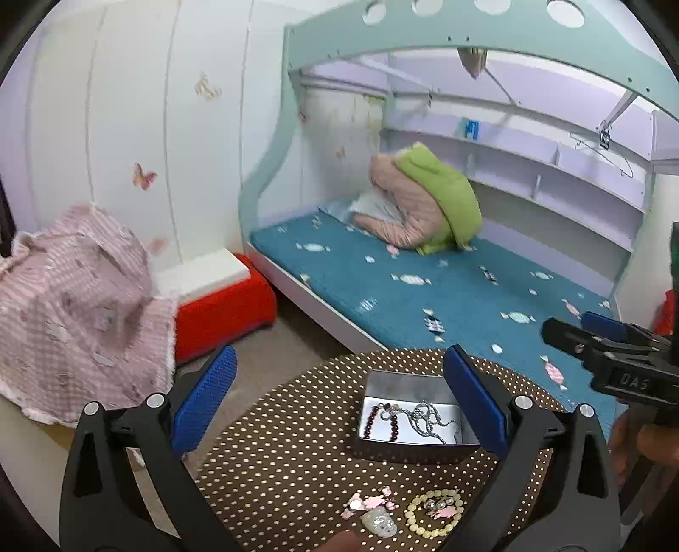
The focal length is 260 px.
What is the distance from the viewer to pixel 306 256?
48.45 inches

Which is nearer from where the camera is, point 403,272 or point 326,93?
point 403,272

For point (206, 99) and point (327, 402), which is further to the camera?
point (206, 99)

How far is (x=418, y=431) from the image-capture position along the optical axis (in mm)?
281

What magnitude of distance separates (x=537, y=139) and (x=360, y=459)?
1709mm

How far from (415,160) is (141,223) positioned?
56.17 inches

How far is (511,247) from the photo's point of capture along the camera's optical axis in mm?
1417

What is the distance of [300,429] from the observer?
0.936 feet

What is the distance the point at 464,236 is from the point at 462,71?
44.58 inches

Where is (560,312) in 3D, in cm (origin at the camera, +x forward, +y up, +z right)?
(89.9, -18.7, 105.4)

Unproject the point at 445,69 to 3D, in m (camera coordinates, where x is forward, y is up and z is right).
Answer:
(1.247, 1.375, 0.715)

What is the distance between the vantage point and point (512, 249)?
1.416m

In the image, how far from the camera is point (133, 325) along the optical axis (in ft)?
2.574

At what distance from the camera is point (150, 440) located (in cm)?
4.4

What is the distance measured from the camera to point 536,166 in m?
1.089

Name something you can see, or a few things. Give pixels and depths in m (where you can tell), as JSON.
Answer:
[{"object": "dark red bead bracelet", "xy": [376, 423]}, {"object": "silver metal box", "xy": [384, 380], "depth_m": 0.299}, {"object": "cream bead bracelet", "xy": [433, 512]}, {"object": "pink checked cloth", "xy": [72, 310]}, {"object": "silver chain", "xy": [429, 416]}, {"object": "red stool", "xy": [221, 306], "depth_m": 1.090}]

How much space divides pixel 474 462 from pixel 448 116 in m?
1.822

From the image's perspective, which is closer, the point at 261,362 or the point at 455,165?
the point at 261,362
